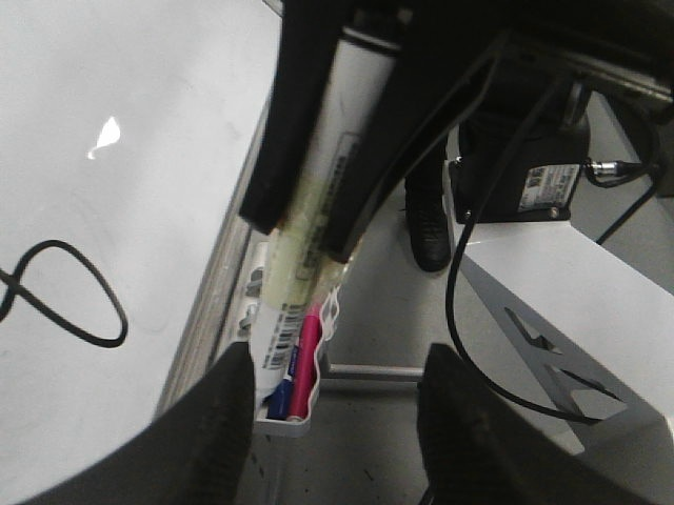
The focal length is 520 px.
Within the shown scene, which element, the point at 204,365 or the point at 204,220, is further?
the point at 204,220

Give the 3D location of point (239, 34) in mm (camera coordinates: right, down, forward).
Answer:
(-79, -158, 418)

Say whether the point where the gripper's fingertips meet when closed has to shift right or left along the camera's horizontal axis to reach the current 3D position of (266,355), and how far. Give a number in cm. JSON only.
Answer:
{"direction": "left", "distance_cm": 2.1}

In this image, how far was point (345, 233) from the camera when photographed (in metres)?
0.13

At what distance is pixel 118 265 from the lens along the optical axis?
0.26m

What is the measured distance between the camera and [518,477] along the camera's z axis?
0.07m

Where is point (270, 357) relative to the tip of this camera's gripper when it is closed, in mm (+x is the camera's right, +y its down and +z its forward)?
(-20, 5, 40)

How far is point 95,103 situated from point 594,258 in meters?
0.38

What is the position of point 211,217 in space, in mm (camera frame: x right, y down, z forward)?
(-77, -9, 315)

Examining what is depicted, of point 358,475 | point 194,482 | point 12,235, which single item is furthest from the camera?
point 358,475

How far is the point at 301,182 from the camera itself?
0.13 m

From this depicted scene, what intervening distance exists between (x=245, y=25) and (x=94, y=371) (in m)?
0.31

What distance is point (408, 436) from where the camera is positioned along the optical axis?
1.07 metres

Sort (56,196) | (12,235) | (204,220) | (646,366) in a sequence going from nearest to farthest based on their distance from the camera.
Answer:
(12,235), (56,196), (204,220), (646,366)

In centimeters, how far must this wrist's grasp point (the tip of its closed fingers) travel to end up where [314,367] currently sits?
31.9

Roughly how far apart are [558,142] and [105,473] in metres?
0.39

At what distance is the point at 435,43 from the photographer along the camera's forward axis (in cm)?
12.3

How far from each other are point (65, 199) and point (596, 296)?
1.271 feet

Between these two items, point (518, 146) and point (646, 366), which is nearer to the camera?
point (518, 146)

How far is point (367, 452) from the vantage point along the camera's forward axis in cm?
104.7

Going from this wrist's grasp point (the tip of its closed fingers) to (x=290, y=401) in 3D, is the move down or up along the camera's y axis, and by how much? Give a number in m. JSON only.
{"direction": "down", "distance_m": 0.099}

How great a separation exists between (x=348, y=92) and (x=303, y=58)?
0.047ft

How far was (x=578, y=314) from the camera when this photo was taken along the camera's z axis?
16.57 inches

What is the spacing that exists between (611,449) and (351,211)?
45.8 centimetres

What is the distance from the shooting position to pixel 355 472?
40.20 inches

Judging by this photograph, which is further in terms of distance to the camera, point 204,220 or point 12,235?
point 204,220

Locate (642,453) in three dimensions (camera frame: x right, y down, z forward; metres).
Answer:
(0.249, 0.182, 0.427)
